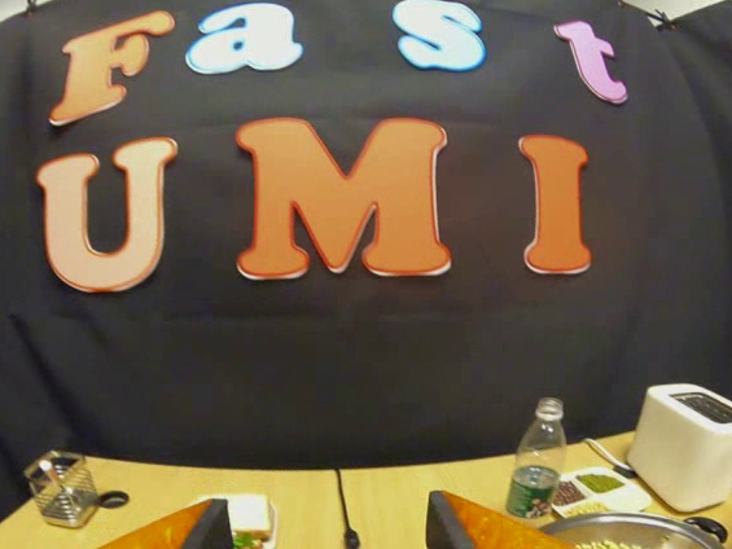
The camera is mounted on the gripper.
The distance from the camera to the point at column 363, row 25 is 67.6 centimetres.
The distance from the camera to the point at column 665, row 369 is 72.6 centimetres.
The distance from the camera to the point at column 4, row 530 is 27.2 centimetres.
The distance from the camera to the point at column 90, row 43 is 65.2 centimetres.
